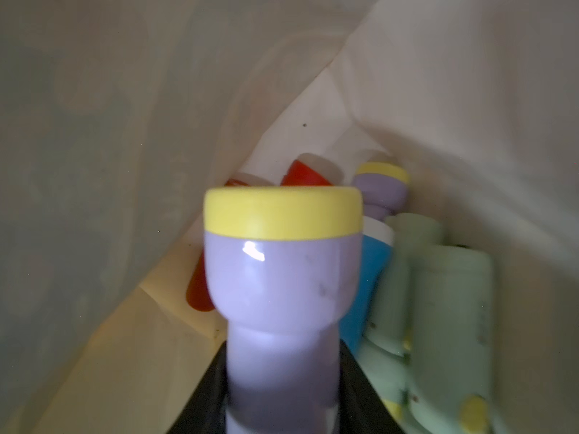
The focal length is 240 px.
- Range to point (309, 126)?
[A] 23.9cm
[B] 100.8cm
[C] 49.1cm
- [A] 23.9cm
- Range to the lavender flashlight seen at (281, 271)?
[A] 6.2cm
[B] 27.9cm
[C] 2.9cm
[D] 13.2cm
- [A] 6.2cm
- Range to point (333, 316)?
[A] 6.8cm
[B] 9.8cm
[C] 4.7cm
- [A] 6.8cm
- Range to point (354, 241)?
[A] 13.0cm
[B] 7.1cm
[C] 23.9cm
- [B] 7.1cm
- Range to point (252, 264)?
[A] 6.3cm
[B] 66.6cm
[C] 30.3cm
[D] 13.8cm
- [A] 6.3cm
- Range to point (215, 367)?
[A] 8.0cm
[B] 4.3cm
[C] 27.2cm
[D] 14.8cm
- [A] 8.0cm
